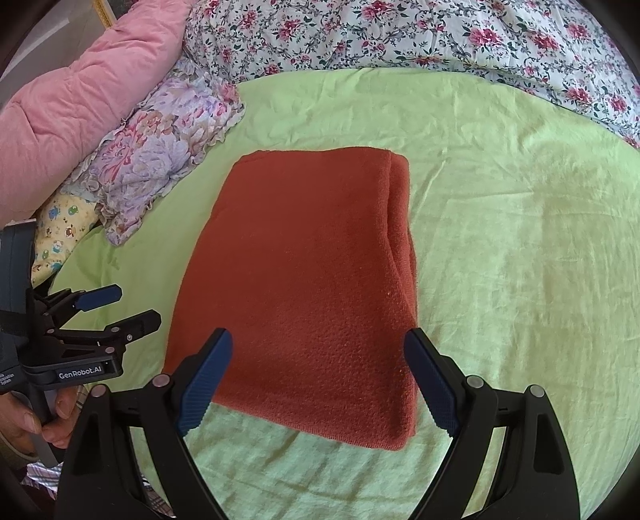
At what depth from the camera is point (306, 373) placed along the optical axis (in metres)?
0.153

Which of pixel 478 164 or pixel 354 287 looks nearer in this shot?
pixel 354 287

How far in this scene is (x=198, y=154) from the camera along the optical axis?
44.3 cm

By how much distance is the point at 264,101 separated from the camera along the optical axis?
39.3 centimetres

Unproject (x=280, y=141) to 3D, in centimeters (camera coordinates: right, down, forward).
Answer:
(-6.4, -20.5, 37.1)

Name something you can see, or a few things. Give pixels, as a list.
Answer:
- yellow cartoon-print cloth (60, 236)
- pink quilted cushion (67, 100)

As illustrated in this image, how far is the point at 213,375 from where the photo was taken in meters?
0.085

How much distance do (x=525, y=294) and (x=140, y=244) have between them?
54.3cm

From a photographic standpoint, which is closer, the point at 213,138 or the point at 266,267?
the point at 266,267

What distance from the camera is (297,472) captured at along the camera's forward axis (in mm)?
138

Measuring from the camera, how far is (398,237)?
0.171m

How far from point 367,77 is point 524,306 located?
403 mm

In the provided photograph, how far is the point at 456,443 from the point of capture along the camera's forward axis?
45 mm

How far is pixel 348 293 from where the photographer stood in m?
0.166

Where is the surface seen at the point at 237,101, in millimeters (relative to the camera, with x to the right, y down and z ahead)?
(-174, -351, 422)

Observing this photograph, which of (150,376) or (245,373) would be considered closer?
(245,373)

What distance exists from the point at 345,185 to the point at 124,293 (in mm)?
360

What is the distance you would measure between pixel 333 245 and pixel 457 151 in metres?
0.225
